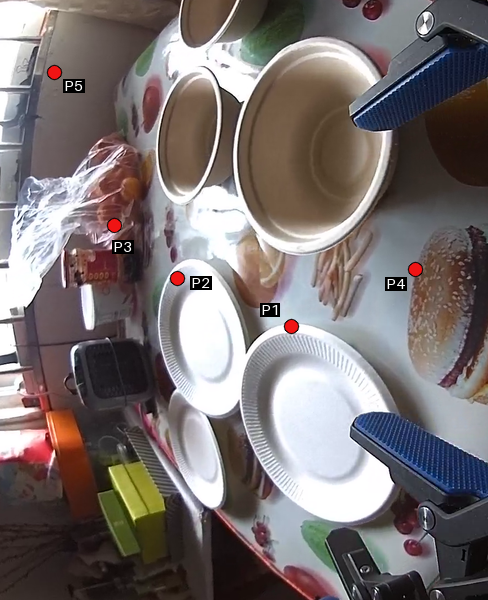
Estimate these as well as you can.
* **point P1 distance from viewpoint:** 25 cm
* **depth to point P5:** 57 cm
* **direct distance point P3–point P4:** 51 cm
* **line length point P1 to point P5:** 79 cm
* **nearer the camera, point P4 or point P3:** point P4
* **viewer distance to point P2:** 39 cm
